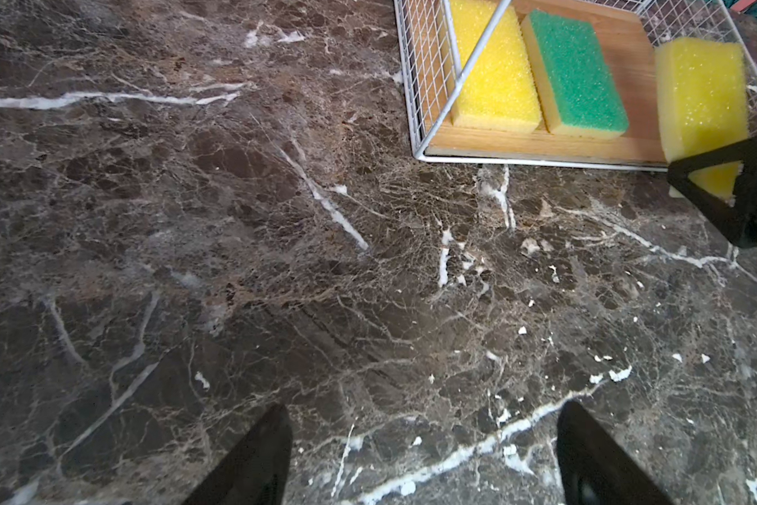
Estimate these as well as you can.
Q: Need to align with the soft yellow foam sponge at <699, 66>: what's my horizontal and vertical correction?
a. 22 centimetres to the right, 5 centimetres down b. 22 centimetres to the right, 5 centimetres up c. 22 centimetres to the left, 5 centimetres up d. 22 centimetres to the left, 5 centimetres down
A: b
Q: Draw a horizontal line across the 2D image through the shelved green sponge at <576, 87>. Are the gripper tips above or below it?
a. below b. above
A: a
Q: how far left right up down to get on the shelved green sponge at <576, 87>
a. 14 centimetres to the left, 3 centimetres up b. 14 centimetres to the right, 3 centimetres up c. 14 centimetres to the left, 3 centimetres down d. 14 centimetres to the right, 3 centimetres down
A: b
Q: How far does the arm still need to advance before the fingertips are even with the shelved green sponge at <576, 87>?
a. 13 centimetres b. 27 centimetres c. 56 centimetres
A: b
